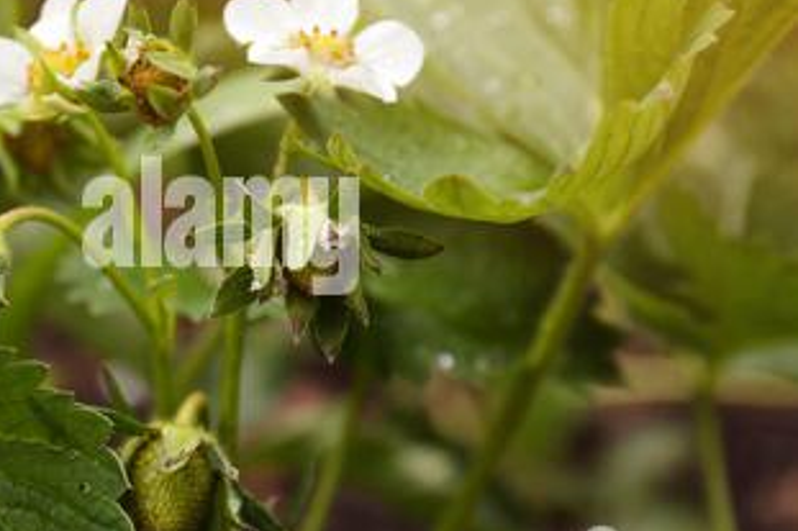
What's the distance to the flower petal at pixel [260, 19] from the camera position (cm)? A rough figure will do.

approx. 33 centimetres

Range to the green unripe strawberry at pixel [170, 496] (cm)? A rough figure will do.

approx. 33 centimetres

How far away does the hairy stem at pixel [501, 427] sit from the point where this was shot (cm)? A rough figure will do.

approx. 39 centimetres

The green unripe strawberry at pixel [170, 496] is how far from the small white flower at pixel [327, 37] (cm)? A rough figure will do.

approx. 6 centimetres

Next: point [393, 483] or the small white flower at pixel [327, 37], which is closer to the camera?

the small white flower at pixel [327, 37]

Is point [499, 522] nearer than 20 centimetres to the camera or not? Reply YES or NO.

NO

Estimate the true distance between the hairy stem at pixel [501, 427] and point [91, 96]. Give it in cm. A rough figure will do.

approx. 10 centimetres

